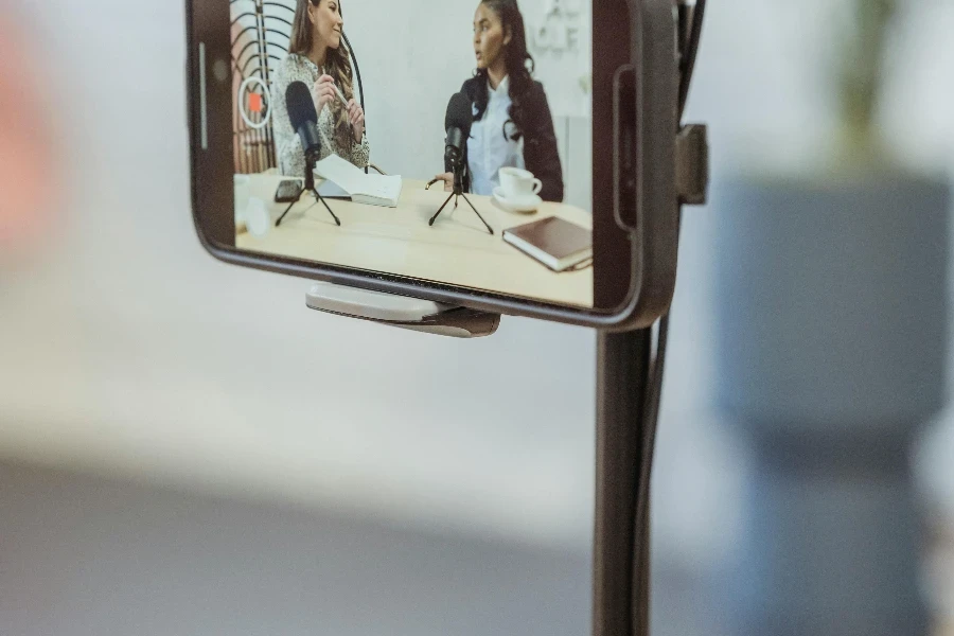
longest dimension the phone clamp grip located at (403, 312)
Answer:
My estimate is 58 millimeters.
Report the depth value at the phone clamp grip located at (403, 312).
Answer:
Close to 391 millimeters.
